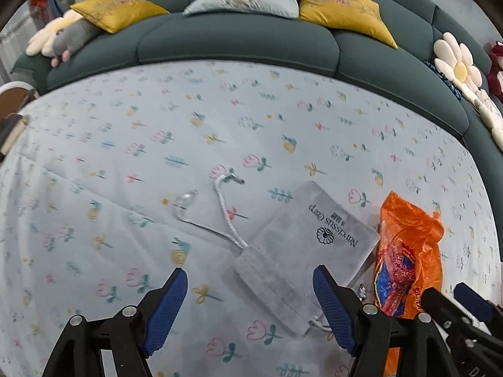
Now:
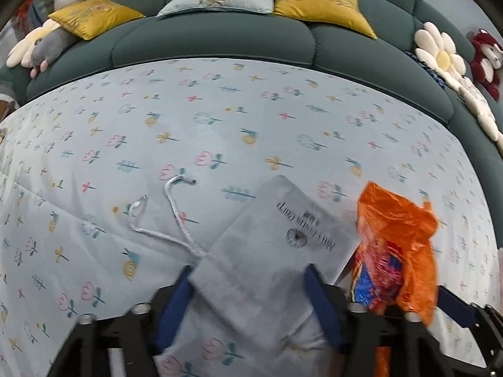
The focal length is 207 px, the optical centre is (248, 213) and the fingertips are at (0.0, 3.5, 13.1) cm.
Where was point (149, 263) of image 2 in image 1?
[198, 252]
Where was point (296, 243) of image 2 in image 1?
[324, 239]
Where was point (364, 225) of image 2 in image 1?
[386, 228]
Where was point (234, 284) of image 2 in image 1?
[272, 272]
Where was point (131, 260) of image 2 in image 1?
[181, 249]
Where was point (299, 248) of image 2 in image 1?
[327, 244]
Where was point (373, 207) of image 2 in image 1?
[393, 213]
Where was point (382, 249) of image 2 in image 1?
[397, 250]
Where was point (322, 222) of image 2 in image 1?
[346, 223]
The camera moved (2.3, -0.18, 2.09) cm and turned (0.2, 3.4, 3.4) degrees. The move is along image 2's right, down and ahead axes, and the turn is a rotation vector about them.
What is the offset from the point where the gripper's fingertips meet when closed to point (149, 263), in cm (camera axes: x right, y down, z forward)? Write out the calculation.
In image 1: (198, 252)
Lens distortion: too large to triangulate
Depth by eye ≈ 12.0 cm
Right of the camera ≈ -6.4 cm
Down from the camera ≈ 3.2 cm
Offset = (right, down, depth) - fingertips = (-6.4, 3.2, 12.0) - (0.0, 3.5, 13.1) = (-6.4, -0.3, -1.1) cm
If I closed now, would that point be between the fingertips? no
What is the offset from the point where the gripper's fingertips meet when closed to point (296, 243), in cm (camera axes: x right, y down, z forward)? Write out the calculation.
In image 1: (324, 239)
Lens distortion: too large to triangulate
Depth by eye ≈ 12.5 cm
Right of the camera = (x - centre x) × depth / focal length = (296 - 248) × 12.5 / 207 = 2.9 cm
Down from the camera = (y - centre y) × depth / focal length = (243 - 213) × 12.5 / 207 = 1.8 cm
Offset = (right, down, depth) - fingertips = (2.9, 1.8, 12.5) - (0.0, 3.5, 13.1) = (2.9, -1.7, -0.6) cm
If I closed now, would that point be between the fingertips? maybe
